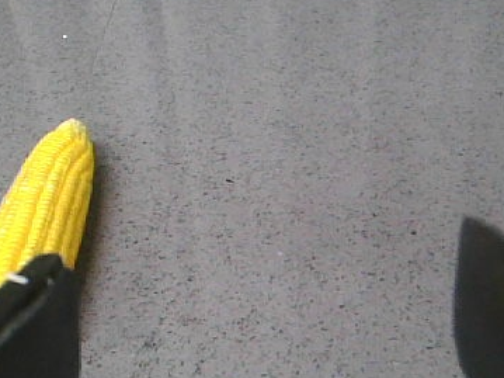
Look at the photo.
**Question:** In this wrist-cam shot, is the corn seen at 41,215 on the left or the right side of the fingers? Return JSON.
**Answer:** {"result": "left"}

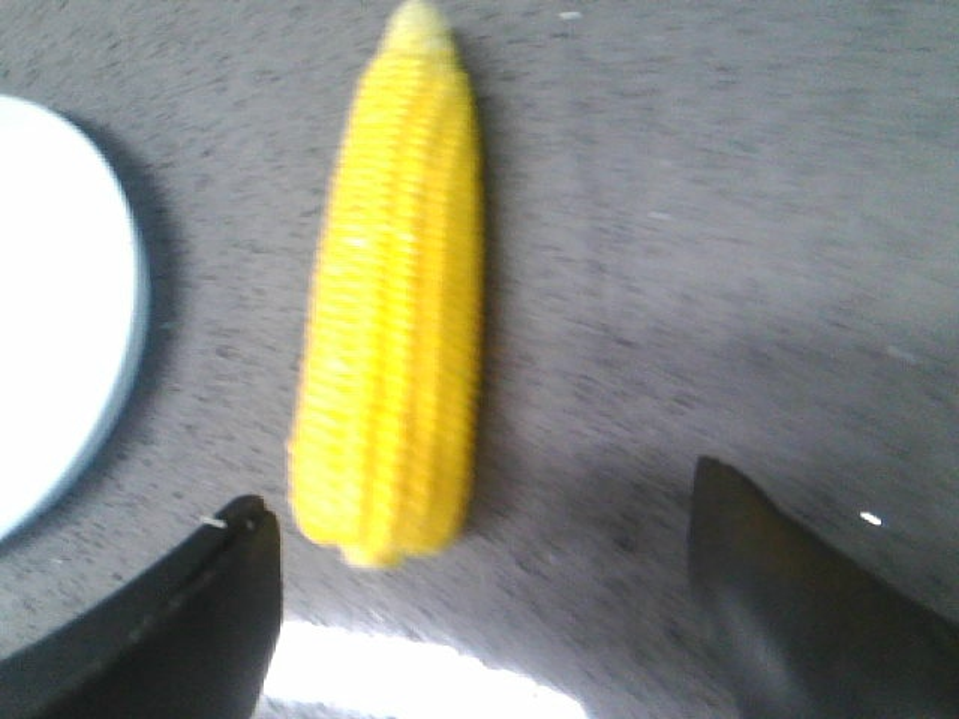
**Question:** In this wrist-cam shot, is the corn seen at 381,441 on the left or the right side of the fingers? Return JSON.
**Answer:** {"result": "left"}

